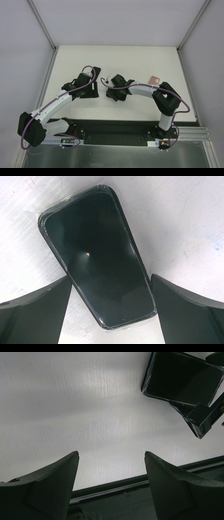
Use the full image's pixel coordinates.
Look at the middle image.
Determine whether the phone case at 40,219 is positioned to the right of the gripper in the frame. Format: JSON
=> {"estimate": false}
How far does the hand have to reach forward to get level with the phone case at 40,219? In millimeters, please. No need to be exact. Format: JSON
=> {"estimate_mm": 22}
